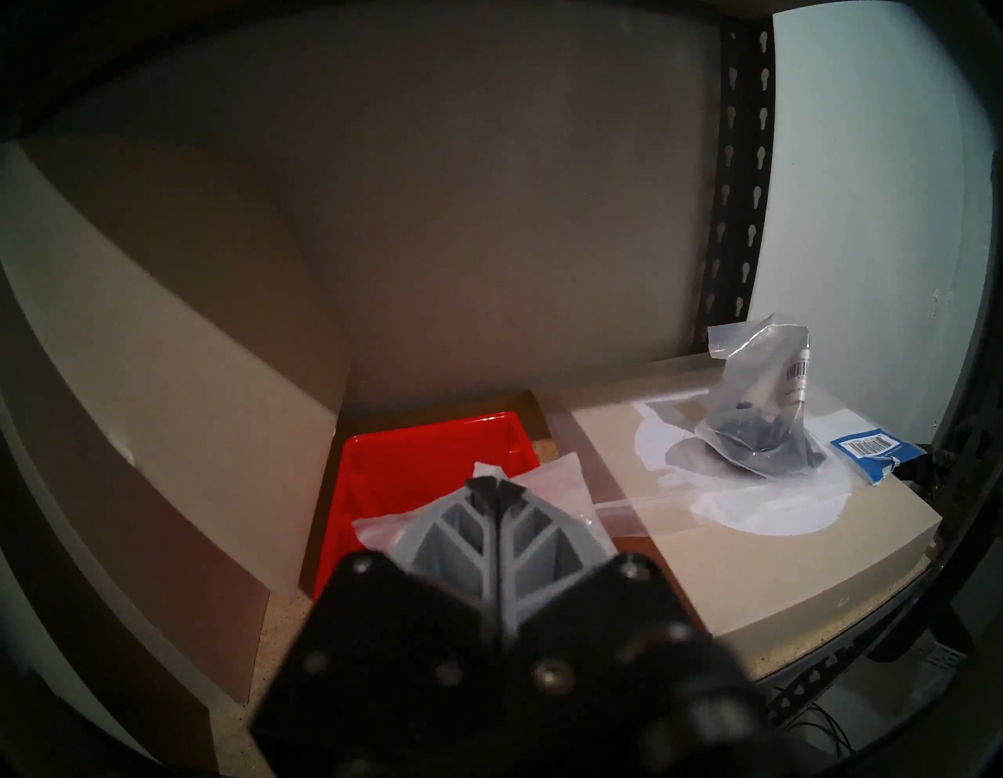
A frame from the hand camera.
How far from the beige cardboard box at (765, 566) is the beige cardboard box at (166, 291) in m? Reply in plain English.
Around 0.275 metres.

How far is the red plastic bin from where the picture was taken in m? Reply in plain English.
Around 0.231 metres.

